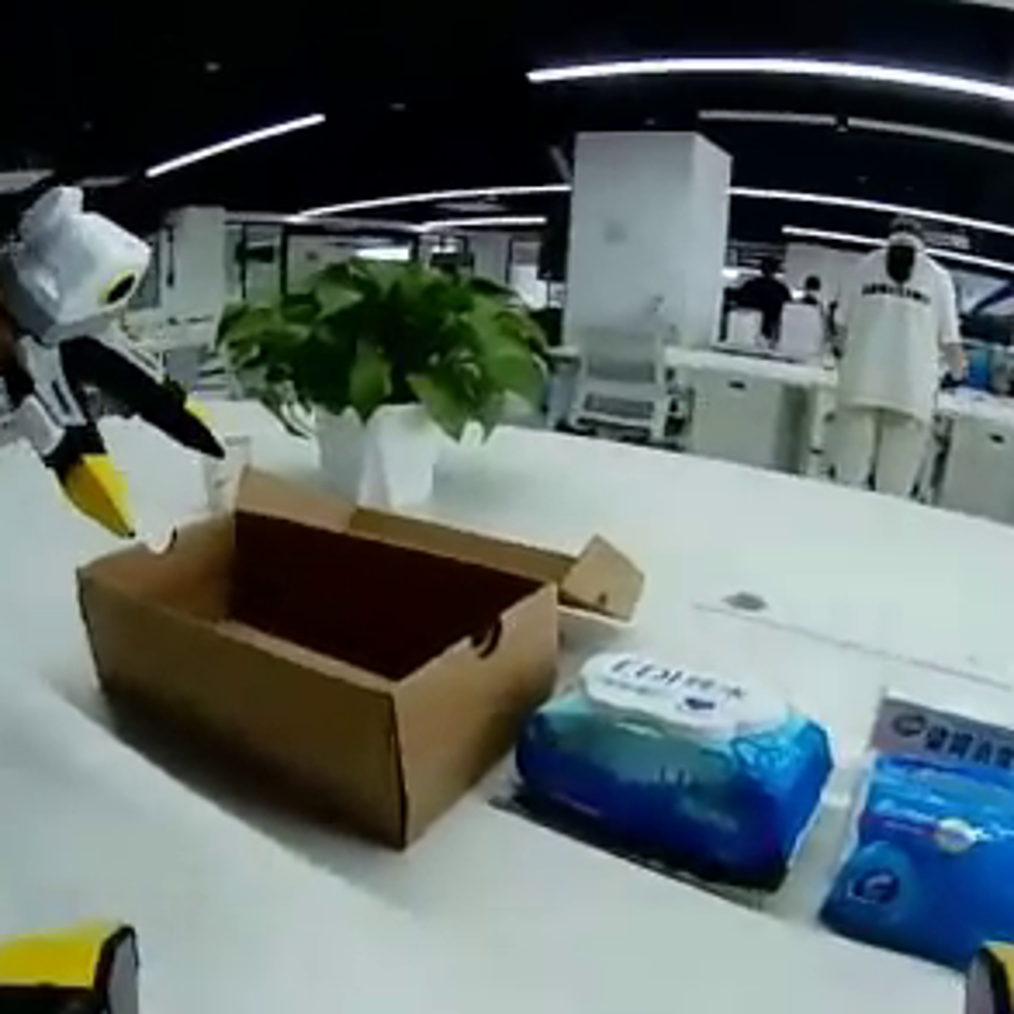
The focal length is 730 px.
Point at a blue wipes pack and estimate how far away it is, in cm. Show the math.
Location: (680, 770)
Edge pixels: (530, 719), (814, 809)
Apparent span = √((814 - 530)² + (809 - 719)²) = 298 px
Physical span ≈ 14.7 cm
Depth = focal length · physical span / apparent span = 730 · 14.7 / 298 = 36.0 cm
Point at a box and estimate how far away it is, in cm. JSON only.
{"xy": [949, 718], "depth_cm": 36.0}
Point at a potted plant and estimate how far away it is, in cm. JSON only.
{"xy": [382, 358], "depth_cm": 71.8}
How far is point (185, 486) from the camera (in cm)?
94.1
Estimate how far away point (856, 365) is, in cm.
255.1
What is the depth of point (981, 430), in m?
2.718
